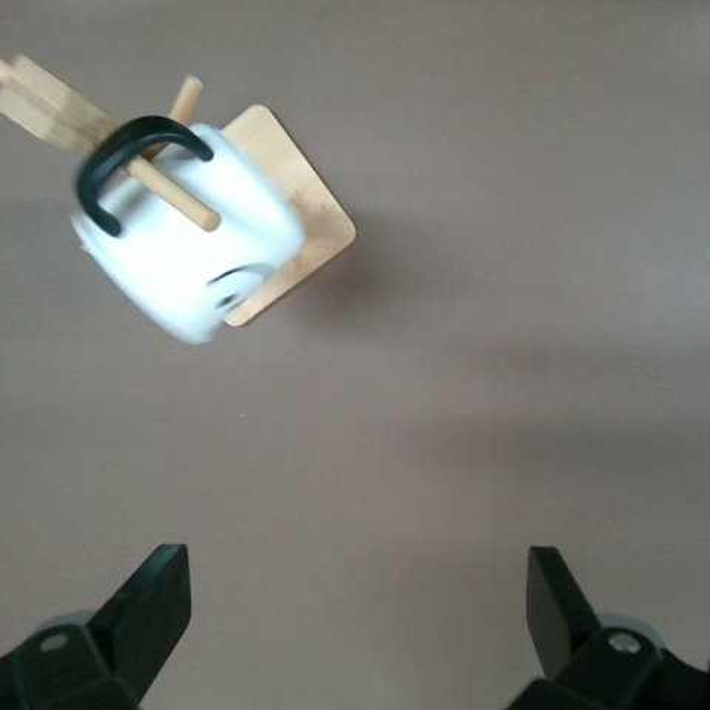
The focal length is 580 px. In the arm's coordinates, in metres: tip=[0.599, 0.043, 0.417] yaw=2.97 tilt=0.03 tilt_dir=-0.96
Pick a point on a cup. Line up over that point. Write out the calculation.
Cup: at (185, 274)
Going straight down, the gripper lands at: (395, 395)
Offset right in the picture ≈ -0.094 m
Offset up in the picture ≈ 0.099 m
Picture right, in the arm's axes = (cos(yaw), sin(yaw)) = (cos(2.97), sin(2.97)) = (-0.985, 0.171)
Picture up, in the arm's axes = (-sin(yaw), cos(yaw)) = (-0.171, -0.985)
Move = offset right × picture right + offset up × picture up = -0.094 × (-0.985, 0.171) + 0.099 × (-0.171, -0.985) = (0.076, -0.114) m
Target = tip + move = (0.599, 0.043) + (0.076, -0.114) = (0.675, -0.071) m
Distance to move = √(0.076² + (-0.114)²) = 0.137 m
Lined up already (within 0.02 m)? 0.137 ≥ 0.02, so no
